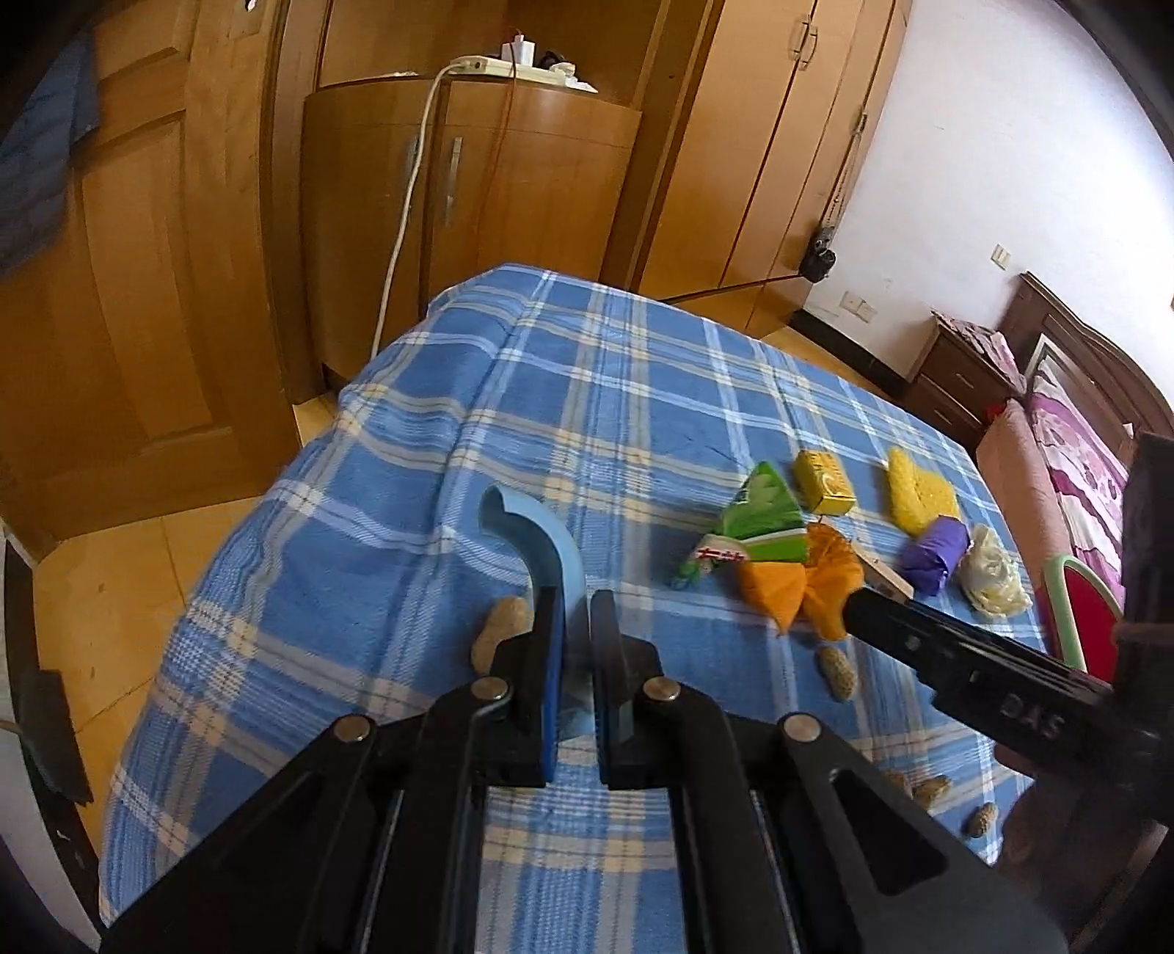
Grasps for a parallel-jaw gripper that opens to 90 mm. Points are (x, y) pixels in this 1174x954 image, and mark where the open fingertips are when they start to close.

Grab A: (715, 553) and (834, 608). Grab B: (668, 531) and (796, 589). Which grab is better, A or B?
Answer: B

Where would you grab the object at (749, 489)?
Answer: [[721, 603], [732, 483]]

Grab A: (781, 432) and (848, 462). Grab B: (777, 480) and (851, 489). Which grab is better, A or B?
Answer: B

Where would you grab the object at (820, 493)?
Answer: [[814, 448], [834, 542]]

